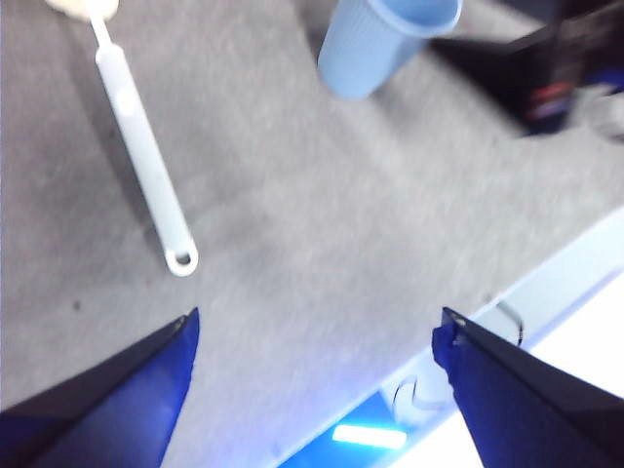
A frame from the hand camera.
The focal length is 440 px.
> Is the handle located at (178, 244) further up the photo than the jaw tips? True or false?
True.
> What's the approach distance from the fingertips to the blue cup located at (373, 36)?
23.0 cm.
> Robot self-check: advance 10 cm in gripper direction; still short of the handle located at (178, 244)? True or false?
True.
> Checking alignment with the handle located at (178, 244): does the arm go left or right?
Left.
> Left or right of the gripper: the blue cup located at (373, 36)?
Right.
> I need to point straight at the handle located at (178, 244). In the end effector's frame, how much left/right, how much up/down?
Left: 9.5 cm and down: 3.9 cm.
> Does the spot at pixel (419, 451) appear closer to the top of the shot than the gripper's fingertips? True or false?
False.
